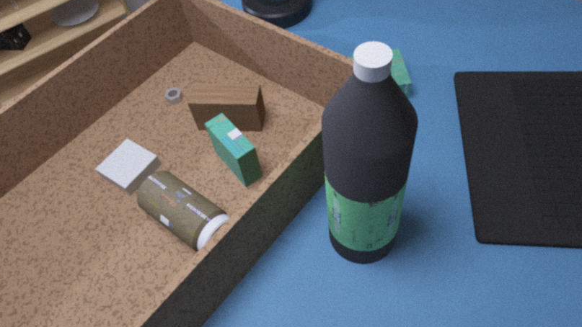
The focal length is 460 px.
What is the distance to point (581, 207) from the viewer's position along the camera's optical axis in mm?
591

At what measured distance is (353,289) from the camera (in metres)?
0.571

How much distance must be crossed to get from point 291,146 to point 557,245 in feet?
1.240

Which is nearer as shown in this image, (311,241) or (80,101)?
(311,241)

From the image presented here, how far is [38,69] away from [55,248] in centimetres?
135.5

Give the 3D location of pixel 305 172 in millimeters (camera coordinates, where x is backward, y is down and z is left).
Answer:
(-592, 12, -19)

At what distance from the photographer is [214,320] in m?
0.565

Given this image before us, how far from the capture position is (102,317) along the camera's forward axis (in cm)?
57.9

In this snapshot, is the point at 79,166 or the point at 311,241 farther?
the point at 79,166

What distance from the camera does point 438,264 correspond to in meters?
0.579

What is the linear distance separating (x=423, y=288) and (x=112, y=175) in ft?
1.514

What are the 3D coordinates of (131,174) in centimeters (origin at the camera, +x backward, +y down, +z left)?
(-67.6, 1.6, 23.5)

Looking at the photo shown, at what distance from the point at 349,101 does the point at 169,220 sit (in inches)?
12.45

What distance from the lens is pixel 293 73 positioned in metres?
0.733

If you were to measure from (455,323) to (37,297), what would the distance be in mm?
530

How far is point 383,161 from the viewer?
0.405 metres

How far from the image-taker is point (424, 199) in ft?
2.081

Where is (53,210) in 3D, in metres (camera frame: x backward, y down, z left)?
(-0.681, 0.070, 0.352)

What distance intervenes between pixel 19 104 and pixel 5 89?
1.250m

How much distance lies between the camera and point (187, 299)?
1.635 feet
